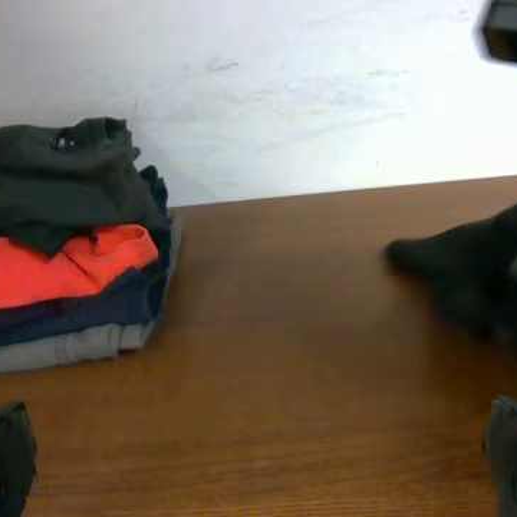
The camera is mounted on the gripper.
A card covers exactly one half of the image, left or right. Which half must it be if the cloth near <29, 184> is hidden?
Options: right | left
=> left
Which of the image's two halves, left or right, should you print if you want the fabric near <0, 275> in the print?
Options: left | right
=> left
